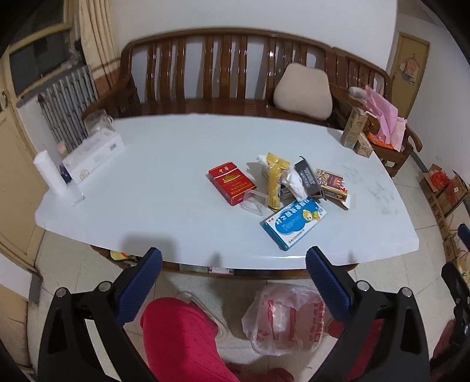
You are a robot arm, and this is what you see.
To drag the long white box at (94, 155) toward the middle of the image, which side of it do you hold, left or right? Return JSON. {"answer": "right"}
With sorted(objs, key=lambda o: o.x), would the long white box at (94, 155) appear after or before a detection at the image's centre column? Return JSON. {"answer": "before"}
